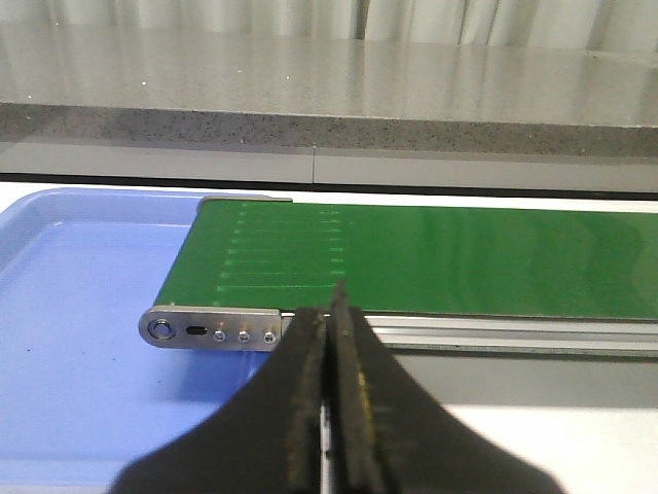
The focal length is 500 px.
The surface at 518,42 is less than 0.5 metres from camera, true? Return JSON.
Answer: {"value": false}
farther from camera: the surface at 272,367 than the surface at 8,135? Return JSON.
Answer: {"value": false}
Along the viewing direction, how far away is the surface at 367,157 in m? Return JSON.
Answer: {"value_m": 0.614}
Compute the depth of the surface at 435,176 in camera coordinates. Use m. Return JSON.
Answer: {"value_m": 0.630}
Estimate the real-world distance between the surface at 221,156 and the surface at 435,176. Use m. Return JSON.
Answer: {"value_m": 0.264}
